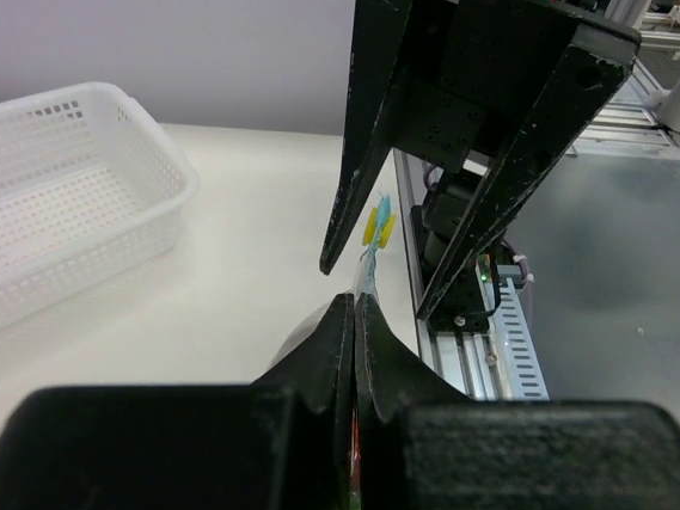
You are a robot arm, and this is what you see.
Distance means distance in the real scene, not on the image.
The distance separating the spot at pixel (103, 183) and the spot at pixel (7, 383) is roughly 27.8 cm.
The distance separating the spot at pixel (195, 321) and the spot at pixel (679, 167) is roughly 80.9 cm.
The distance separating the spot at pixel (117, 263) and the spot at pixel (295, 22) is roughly 39.9 cm.
